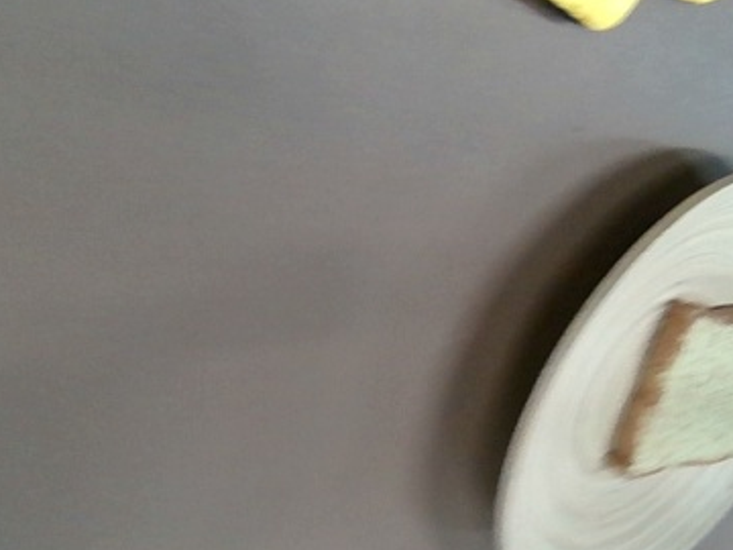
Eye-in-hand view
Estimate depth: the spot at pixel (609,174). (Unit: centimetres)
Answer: About 40.4 cm.
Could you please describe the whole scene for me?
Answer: A pale plate holding a slice of bread with a brown crust sits at the right side of a plain grey-brown surface, casting a dark shadow to its left. Part of something yellow shows at the top edge, towards the right. The rest of the surface is empty, and the picture is slightly blurry.
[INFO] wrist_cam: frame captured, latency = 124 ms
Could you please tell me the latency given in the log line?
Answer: The latency is 124 ms.
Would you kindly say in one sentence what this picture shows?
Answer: It shows a slice of bread on a pale plate, partly in view on a mostly bare grey-brown surface.
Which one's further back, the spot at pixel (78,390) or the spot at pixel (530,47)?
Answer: The spot at pixel (530,47).
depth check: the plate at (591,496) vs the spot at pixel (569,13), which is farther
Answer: The plate at (591,496).
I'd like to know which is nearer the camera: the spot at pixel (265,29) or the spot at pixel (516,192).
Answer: The spot at pixel (265,29).
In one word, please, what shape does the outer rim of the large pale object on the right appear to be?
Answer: Round
